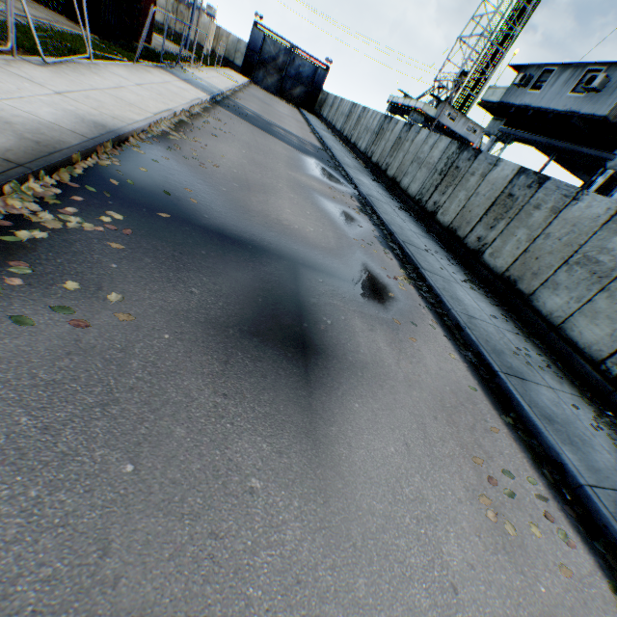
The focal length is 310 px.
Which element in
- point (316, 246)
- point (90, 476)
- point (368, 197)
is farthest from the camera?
point (368, 197)

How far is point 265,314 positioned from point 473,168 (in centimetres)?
1195

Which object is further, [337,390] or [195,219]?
[195,219]

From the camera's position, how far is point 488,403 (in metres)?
4.92

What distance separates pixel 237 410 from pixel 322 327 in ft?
6.49

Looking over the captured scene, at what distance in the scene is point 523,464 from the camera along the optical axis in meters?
4.12

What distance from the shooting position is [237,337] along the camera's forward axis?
3566 millimetres

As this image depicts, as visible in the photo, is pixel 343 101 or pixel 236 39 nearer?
pixel 343 101

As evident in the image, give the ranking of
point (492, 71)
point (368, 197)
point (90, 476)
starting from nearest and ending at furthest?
point (90, 476) → point (368, 197) → point (492, 71)

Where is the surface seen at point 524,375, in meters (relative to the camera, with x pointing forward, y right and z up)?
(5.92, 4.15, -1.29)

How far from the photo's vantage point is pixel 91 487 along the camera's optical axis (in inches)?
77.3

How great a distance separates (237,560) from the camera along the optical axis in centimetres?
201

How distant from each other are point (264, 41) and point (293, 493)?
53443mm

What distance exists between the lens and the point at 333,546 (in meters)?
2.32

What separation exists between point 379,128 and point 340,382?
2366cm

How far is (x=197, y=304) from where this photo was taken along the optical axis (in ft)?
12.1

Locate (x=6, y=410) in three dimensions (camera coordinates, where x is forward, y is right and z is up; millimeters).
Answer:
(2076, -2034, -684)

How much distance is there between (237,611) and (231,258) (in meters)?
4.05

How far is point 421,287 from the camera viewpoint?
7.84 metres

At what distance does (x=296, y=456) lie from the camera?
9.03ft

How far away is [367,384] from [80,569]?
3.07 meters

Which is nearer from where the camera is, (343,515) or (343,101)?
(343,515)

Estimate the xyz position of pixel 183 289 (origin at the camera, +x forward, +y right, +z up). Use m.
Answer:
(3.79, -1.53, 0.23)
